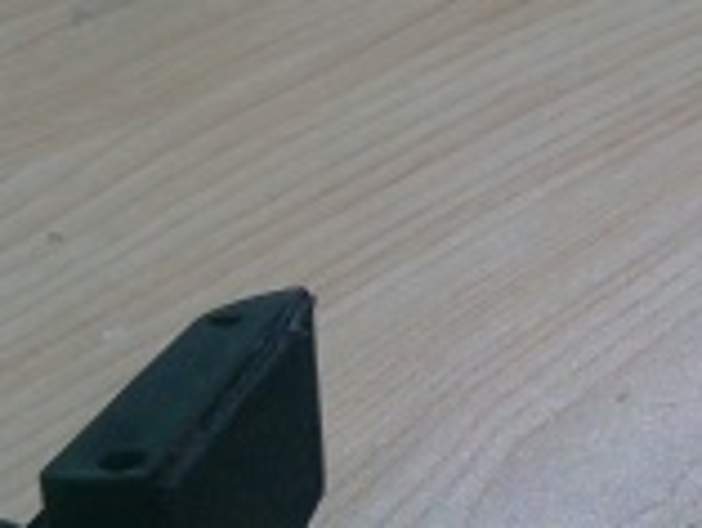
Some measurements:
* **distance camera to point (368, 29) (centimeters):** 24
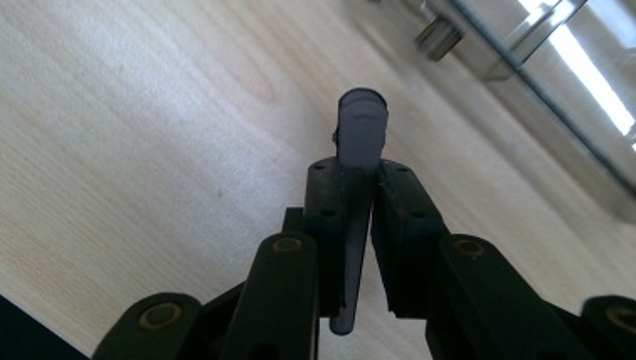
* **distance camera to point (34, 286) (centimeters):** 15
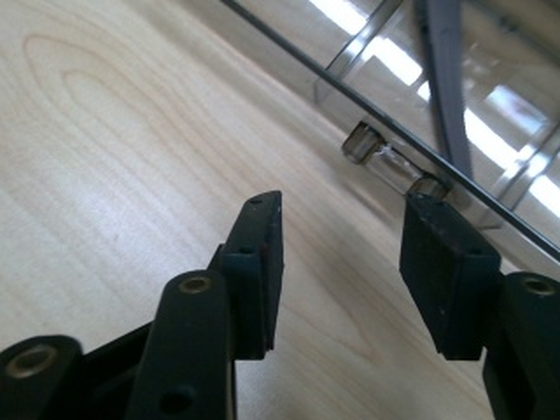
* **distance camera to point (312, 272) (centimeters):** 13
